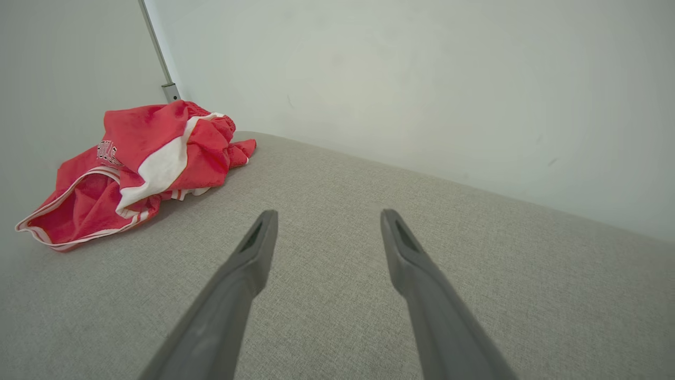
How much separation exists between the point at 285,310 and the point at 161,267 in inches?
5.57

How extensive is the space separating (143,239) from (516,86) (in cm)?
55.1

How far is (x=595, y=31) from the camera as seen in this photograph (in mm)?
311

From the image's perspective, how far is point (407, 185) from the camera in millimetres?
354

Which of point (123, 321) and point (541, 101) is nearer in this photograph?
point (123, 321)

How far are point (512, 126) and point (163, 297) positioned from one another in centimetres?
52.5

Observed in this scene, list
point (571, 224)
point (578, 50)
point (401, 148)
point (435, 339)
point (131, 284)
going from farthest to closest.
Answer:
point (401, 148) → point (578, 50) → point (571, 224) → point (131, 284) → point (435, 339)

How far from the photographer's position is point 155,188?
10.98 inches

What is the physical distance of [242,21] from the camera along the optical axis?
608mm

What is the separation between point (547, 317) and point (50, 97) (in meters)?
1.046

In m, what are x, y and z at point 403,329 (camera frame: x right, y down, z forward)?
(0.050, 0.105, 0.191)

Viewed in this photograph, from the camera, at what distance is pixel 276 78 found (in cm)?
64.2

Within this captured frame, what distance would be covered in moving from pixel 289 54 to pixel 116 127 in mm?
402

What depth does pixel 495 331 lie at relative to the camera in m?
0.187

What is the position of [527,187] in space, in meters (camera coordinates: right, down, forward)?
(0.339, -0.003, 0.449)

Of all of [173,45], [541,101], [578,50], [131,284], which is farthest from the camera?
[173,45]

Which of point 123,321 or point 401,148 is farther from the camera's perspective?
point 401,148

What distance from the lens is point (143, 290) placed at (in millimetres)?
236

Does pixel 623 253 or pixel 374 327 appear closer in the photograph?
pixel 374 327

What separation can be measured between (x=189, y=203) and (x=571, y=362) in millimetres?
400

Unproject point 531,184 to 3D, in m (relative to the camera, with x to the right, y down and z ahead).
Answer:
(0.342, -0.008, 0.443)

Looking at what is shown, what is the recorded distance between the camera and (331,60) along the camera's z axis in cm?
53.7

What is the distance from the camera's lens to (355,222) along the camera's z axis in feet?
0.935
